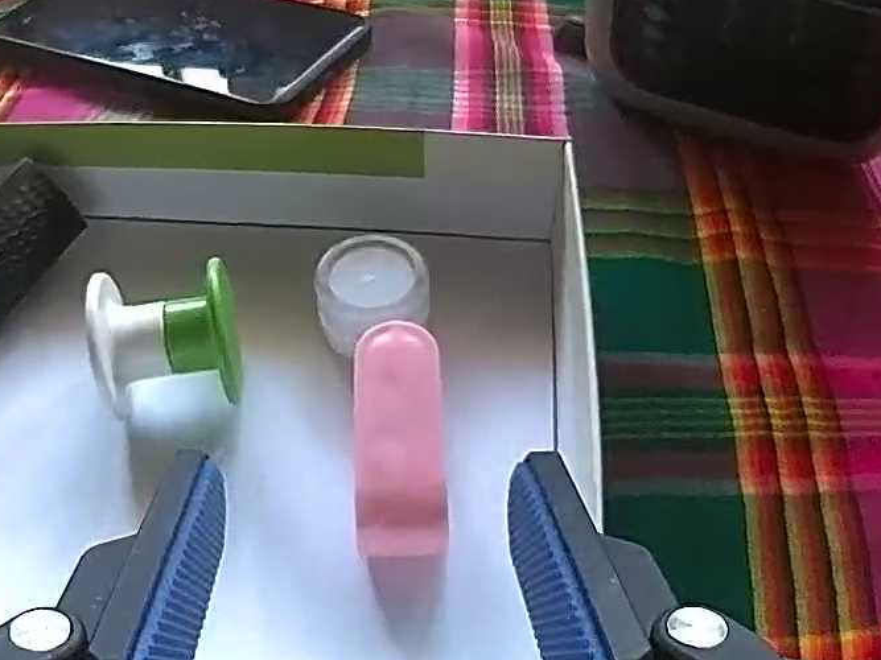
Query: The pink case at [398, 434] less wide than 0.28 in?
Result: no
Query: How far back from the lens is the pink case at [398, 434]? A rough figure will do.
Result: Close to 6 in.
